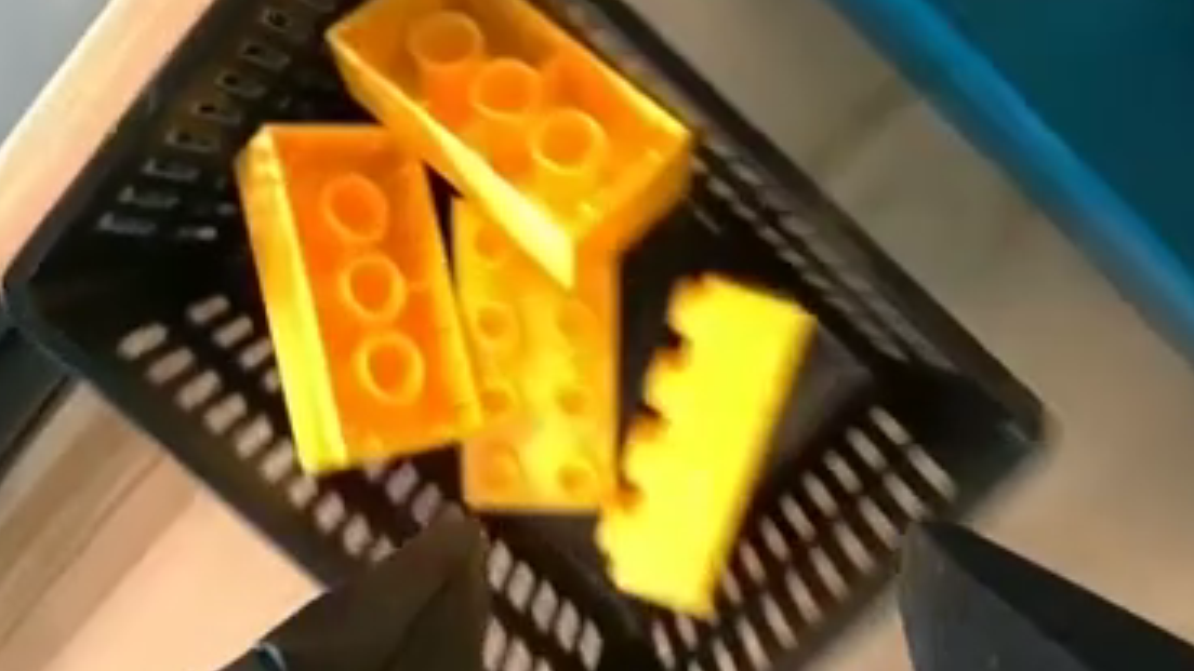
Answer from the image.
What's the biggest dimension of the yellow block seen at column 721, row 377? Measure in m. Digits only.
0.07
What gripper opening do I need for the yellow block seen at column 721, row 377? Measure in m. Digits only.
0.03
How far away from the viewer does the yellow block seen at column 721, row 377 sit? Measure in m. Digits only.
0.20
